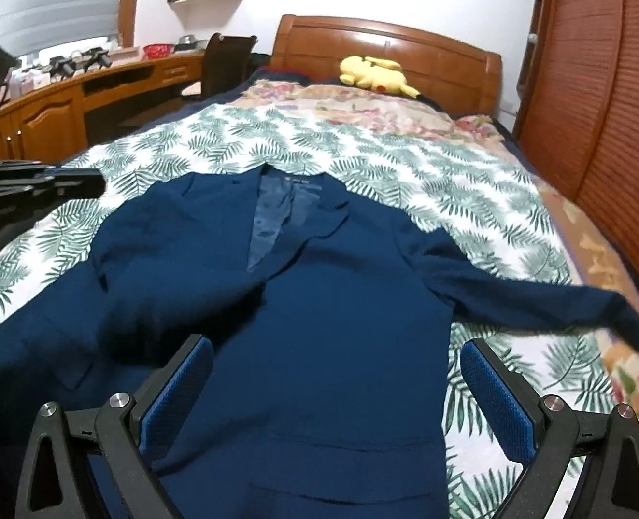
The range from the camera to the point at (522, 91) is 130.9 centimetres.
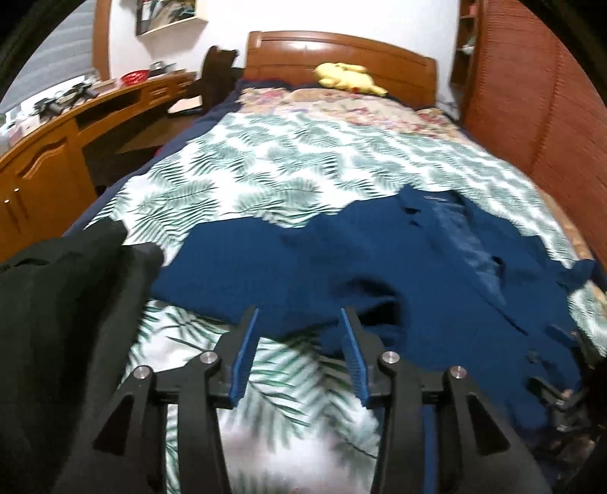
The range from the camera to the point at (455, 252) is 27.6 centimetres.
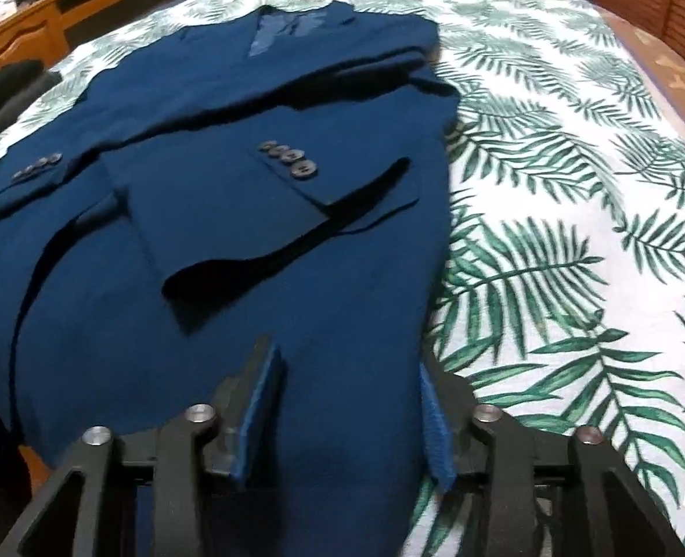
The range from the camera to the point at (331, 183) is 16.6 centimetres.
